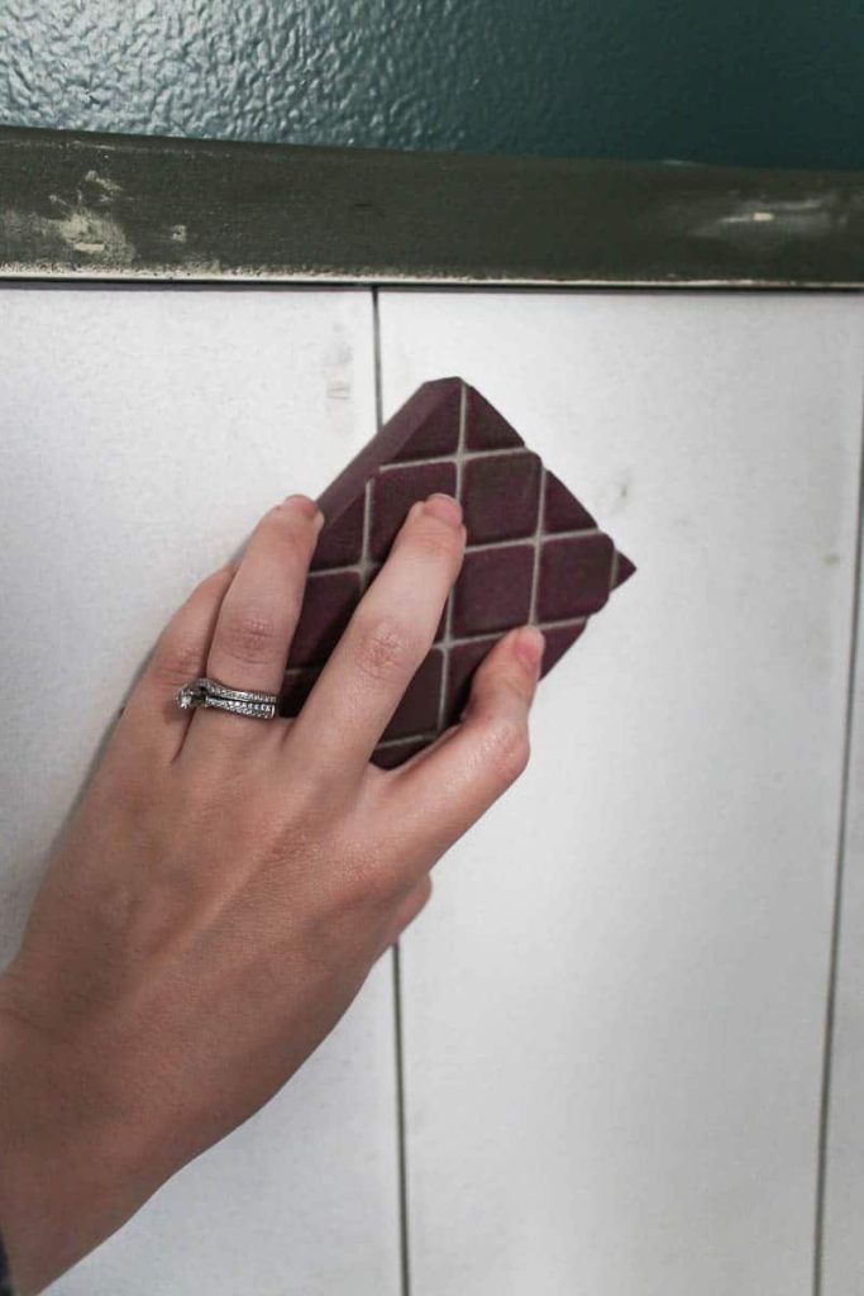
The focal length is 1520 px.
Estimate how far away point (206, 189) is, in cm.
33.1
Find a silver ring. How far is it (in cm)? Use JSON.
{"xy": [227, 699], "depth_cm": 31.8}
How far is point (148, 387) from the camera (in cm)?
33.9
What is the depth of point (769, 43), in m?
0.39
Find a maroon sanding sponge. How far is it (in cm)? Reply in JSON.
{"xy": [497, 561], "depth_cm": 36.2}
